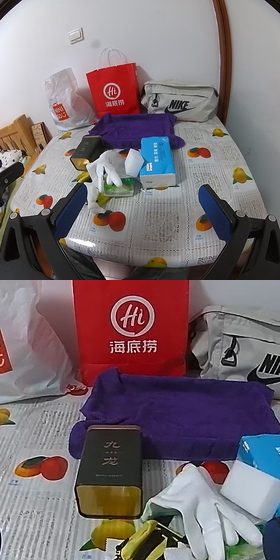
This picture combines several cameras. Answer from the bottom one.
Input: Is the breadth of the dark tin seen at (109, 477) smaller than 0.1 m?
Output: yes
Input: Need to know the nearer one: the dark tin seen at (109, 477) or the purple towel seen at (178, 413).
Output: Closer: the dark tin
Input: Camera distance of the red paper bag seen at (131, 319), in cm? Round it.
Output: The depth is 59 cm.
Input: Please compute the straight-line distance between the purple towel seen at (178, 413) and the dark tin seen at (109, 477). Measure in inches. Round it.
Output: approx 10 in
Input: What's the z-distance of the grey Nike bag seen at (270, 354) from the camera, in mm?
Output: Estimated at 596 mm.
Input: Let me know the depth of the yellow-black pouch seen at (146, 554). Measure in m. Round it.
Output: 0.32 m from the camera.
